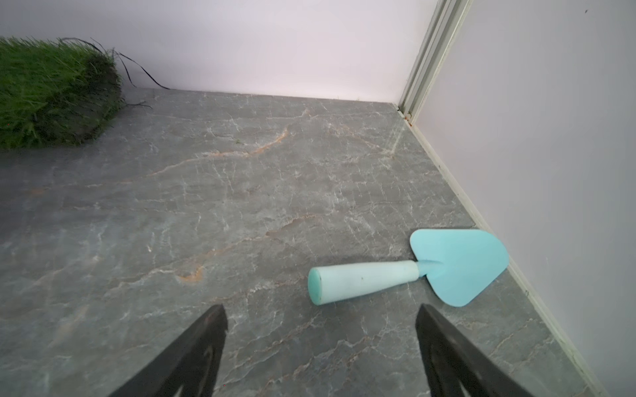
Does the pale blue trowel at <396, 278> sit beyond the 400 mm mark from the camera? No.
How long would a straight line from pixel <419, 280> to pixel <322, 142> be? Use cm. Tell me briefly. A straight line from pixel <419, 280> to pixel <322, 142> would be 21.5 cm long.
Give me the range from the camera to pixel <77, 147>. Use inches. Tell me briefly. The range from the camera to pixel <77, 147> is 10.2 in.
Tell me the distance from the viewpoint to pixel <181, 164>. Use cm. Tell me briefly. The camera sees pixel <181, 164> at a depth of 26.4 cm.
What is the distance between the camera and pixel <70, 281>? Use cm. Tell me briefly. The estimated depth of pixel <70, 281> from the camera is 17.1 cm.
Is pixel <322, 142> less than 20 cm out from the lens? No.
